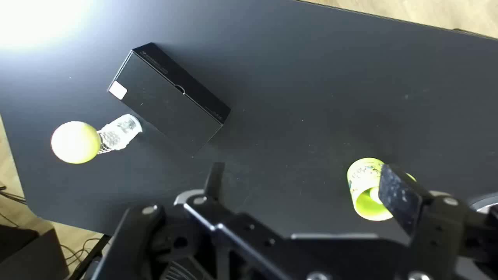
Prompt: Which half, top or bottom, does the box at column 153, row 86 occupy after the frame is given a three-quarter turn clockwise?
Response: Bottom

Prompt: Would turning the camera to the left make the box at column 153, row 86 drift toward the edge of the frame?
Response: No

